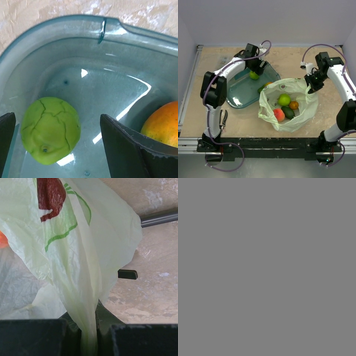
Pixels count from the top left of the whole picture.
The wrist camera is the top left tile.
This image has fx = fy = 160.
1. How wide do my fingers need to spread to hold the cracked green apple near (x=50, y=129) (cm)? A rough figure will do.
7 cm
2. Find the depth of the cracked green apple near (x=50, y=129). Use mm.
149 mm
